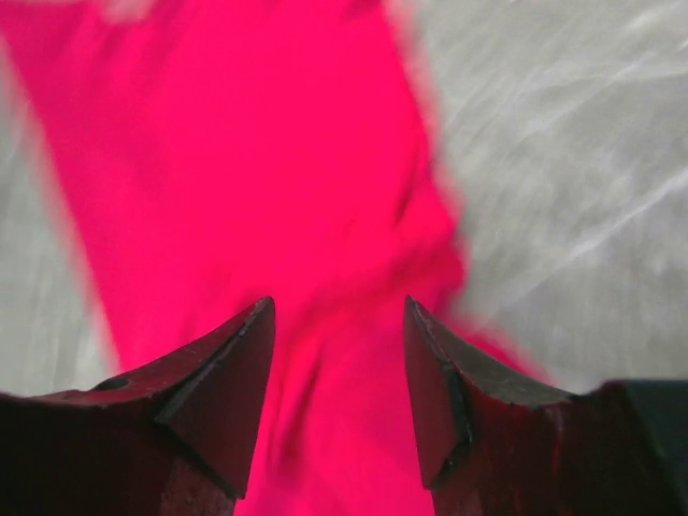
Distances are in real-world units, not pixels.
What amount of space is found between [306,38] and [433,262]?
16.4 cm

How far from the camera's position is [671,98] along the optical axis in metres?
0.257

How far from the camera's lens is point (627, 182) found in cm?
26.2

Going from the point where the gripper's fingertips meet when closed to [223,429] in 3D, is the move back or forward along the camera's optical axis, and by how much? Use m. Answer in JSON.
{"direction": "back", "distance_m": 0.058}

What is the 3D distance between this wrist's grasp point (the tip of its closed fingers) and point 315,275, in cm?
12.7

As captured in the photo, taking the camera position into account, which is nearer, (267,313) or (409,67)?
(267,313)

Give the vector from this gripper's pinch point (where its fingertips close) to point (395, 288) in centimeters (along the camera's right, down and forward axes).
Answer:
(3.2, 0.3, 12.3)

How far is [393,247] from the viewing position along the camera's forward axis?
0.885ft

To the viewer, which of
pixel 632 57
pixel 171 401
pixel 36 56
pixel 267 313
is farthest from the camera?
pixel 36 56

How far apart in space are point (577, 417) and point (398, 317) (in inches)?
9.27

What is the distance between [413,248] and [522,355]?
0.100m

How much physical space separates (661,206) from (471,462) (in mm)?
272

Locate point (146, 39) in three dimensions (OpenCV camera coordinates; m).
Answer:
(-0.135, -0.141, 0.273)

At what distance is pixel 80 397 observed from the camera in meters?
0.067

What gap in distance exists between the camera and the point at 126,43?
0.275m

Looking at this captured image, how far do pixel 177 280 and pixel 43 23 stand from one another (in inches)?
7.47

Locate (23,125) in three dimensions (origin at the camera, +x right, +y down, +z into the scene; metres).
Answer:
(-0.228, -0.090, 0.289)

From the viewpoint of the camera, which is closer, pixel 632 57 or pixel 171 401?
pixel 171 401

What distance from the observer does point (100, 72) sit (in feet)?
0.908

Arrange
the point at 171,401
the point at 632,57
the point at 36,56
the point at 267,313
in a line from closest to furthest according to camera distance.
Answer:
the point at 171,401
the point at 267,313
the point at 632,57
the point at 36,56

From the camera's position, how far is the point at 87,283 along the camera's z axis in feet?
0.960

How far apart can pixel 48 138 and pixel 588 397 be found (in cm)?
35.2

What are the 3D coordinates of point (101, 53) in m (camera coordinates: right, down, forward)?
(-0.166, -0.134, 0.276)

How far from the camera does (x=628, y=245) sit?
26.5 cm

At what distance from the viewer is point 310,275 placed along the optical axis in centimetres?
27.5

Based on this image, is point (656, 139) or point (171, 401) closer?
point (171, 401)

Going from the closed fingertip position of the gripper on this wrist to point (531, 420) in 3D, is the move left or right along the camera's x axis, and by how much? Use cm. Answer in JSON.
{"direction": "right", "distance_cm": 2.4}
